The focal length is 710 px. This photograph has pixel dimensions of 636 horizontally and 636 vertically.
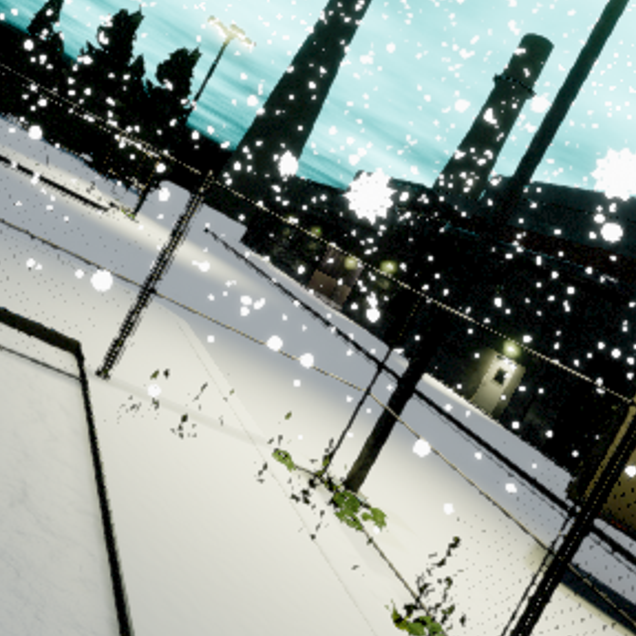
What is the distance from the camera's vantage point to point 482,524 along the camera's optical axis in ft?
45.9

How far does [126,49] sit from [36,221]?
43573mm

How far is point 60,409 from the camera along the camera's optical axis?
7.68 meters

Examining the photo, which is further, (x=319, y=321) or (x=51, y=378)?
(x=319, y=321)

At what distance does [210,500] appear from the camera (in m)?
7.34

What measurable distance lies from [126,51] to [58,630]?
195 feet

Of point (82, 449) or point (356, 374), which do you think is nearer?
point (82, 449)

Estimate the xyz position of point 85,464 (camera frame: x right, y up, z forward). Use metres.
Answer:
(-2.26, -1.38, 6.80)

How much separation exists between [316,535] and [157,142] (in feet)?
170

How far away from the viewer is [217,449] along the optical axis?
8.83 m

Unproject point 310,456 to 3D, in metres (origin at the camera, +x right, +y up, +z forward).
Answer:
(-0.19, -2.17, 11.89)

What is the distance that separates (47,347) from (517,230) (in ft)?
100.0

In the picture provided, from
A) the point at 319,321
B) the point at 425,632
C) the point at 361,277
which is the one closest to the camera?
the point at 425,632

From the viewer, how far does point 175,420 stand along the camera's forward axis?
29.3ft

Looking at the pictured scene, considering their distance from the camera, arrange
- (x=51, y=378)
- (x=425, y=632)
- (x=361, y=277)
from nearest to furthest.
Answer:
(x=425, y=632) → (x=51, y=378) → (x=361, y=277)

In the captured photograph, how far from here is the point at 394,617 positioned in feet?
24.3

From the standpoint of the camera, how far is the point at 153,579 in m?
5.40

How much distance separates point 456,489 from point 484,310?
21.4 meters

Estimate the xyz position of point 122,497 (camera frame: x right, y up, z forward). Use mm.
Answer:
(-1746, -1553, 6298)

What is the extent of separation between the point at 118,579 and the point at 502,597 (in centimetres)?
693

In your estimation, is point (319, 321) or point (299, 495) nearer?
point (299, 495)

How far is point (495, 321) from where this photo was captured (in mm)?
35075

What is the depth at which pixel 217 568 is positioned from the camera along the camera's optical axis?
6.12 meters
